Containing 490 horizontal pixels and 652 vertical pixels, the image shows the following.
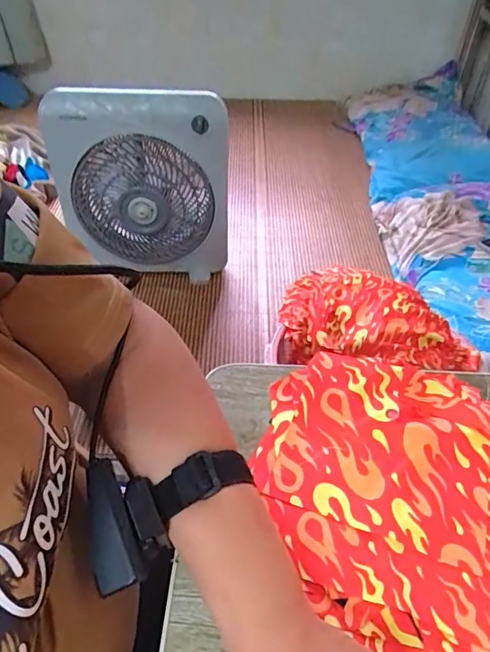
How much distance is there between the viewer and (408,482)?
13.36 inches

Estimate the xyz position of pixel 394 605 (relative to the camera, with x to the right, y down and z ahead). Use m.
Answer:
(0.092, 0.172, 0.290)

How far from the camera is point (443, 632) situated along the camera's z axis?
0.287 meters

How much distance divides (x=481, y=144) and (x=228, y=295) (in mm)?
960

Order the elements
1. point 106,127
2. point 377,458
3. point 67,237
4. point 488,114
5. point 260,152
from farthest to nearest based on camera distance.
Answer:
1. point 488,114
2. point 260,152
3. point 106,127
4. point 377,458
5. point 67,237

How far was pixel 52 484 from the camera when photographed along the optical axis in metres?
0.233

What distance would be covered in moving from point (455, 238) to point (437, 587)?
89.7cm

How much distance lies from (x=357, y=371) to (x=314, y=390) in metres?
0.040

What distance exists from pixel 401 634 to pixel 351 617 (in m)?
0.031

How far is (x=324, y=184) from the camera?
1.268 m

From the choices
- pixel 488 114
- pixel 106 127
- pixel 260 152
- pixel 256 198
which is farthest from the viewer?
pixel 488 114

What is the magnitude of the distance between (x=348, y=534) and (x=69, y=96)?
78.5 cm

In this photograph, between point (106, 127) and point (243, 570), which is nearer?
point (243, 570)

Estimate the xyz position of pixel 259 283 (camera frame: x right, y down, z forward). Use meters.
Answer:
(0.031, -0.094, 1.037)

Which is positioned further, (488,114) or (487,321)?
(488,114)

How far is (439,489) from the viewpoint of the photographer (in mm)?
341

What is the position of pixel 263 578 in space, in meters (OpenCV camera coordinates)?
(0.010, 0.133, 0.249)

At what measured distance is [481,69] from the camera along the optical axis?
5.543 ft

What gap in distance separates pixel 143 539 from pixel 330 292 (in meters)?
0.527

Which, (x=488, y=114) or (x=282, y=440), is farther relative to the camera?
(x=488, y=114)

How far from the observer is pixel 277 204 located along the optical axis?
1273 millimetres

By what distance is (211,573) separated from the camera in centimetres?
25.6

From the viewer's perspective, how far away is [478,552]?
317mm
